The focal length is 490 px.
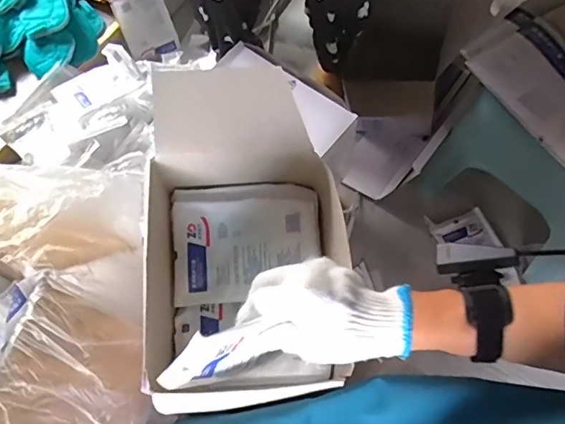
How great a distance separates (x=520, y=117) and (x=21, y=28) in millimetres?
1079

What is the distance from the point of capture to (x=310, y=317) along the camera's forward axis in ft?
1.372

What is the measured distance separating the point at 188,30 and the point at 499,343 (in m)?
1.141

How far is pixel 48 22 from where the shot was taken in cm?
112.7

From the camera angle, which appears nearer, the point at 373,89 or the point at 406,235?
the point at 373,89

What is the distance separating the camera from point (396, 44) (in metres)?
1.087

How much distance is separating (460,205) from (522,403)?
0.741m

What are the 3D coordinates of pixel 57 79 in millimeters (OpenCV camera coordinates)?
(-519, -305, 1136)

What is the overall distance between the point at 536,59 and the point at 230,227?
0.643 m

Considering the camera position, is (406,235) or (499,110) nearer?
(499,110)

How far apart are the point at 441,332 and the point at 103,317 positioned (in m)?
0.351

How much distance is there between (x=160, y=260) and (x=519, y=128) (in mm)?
635

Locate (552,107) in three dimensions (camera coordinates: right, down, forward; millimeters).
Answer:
(457, -177, 823)

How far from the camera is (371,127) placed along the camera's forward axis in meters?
1.174

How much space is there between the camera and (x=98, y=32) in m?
1.184

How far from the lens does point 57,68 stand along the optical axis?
44.36 inches

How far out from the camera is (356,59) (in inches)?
45.74

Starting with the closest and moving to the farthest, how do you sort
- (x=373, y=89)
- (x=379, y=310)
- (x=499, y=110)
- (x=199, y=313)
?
(x=379, y=310) < (x=199, y=313) < (x=499, y=110) < (x=373, y=89)

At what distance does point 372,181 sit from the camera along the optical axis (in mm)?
1123

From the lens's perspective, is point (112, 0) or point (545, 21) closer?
point (545, 21)

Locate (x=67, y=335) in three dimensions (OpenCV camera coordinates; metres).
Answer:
(-0.217, 0.125, 0.492)

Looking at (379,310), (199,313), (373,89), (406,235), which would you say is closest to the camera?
(379,310)

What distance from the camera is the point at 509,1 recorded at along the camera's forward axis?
138.7 centimetres
